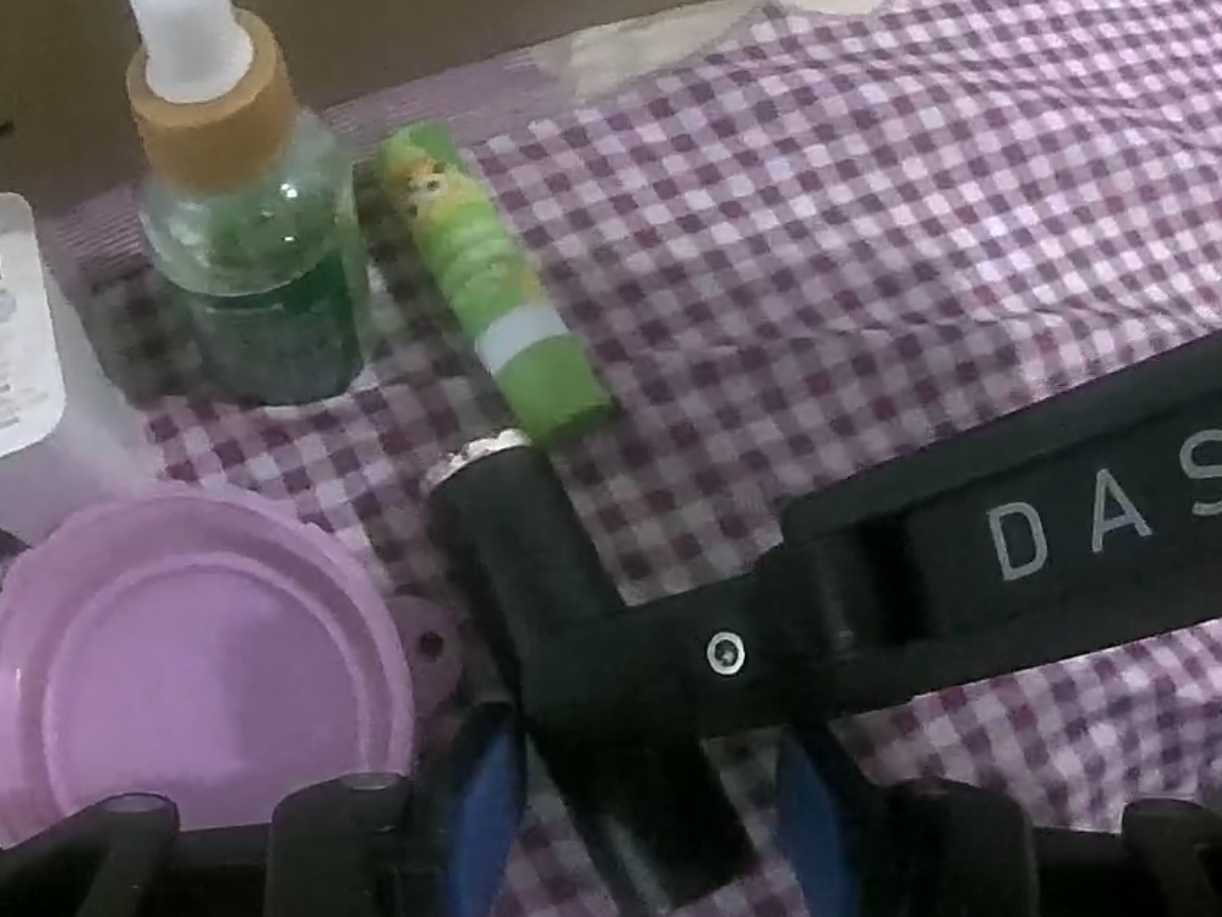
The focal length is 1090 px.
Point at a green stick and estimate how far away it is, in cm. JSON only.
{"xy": [493, 284], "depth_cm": 17.3}
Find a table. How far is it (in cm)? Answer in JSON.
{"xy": [942, 226], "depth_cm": 20.5}
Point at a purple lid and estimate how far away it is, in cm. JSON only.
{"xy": [190, 674], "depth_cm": 15.5}
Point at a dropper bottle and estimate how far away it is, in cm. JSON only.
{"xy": [248, 226], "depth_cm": 12.7}
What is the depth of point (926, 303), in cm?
19.9
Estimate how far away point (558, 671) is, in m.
0.130
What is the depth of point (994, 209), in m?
0.208
